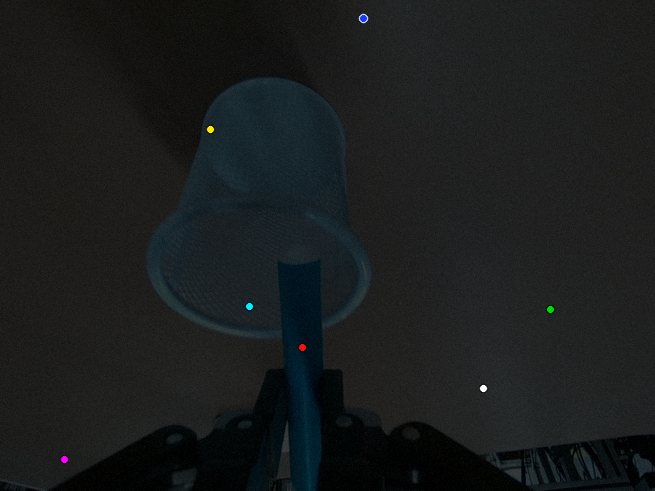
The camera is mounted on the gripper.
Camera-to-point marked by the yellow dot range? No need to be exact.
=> 18 centimeters
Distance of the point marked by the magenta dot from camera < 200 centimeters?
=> yep
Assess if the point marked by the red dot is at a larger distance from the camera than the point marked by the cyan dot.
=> nope
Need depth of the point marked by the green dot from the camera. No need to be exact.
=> 34 centimeters
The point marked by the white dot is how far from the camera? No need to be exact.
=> 46 centimeters
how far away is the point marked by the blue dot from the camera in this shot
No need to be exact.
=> 18 centimeters
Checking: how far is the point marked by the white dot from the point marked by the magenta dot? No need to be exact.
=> 65 centimeters
